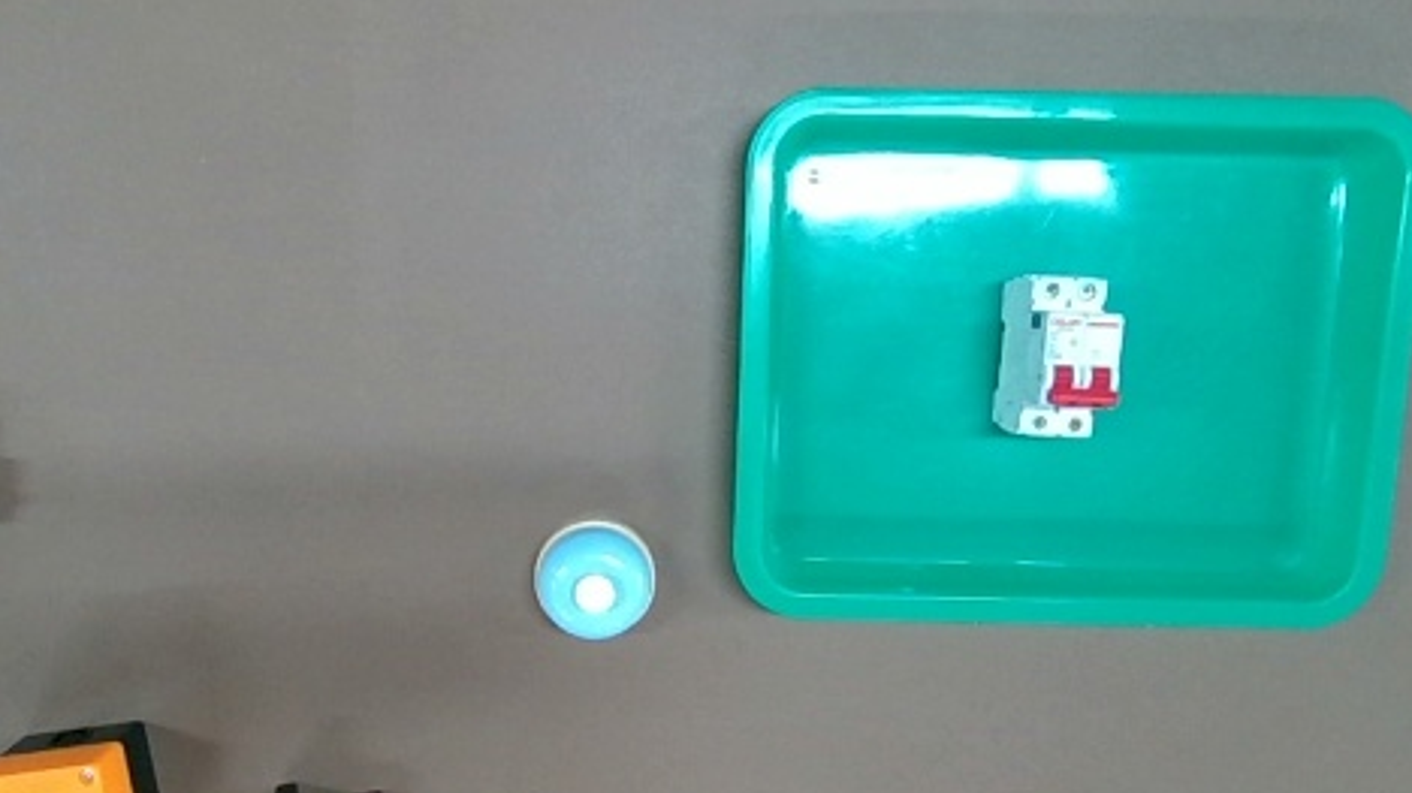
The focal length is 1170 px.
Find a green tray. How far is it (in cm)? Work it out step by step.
Location: (1060, 598)
Opposite edges: (739, 349), (1409, 366)
Size in pixels = sqrt((1409 - 739)**2 + (366 - 349)**2) = 670 px
Physical size ~ 33.4 cm
Depth = focal length * physical size / size in pixels = 1170 * 33.4 / 670 = 58.3 cm
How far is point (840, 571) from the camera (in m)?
0.616
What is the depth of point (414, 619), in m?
0.636
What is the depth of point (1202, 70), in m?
0.580
